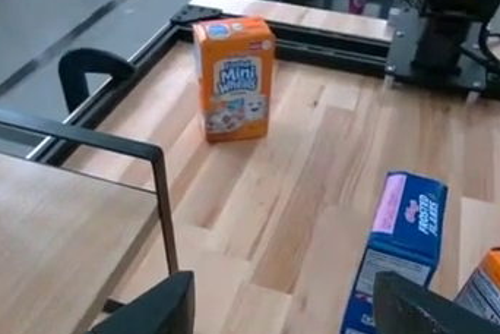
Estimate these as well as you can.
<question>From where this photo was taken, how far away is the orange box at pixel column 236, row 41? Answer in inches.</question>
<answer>18.1 inches</answer>
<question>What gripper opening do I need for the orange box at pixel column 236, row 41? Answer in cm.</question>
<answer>7.7 centimeters</answer>
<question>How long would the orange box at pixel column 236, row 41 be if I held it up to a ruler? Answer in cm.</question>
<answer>12.9 centimeters</answer>
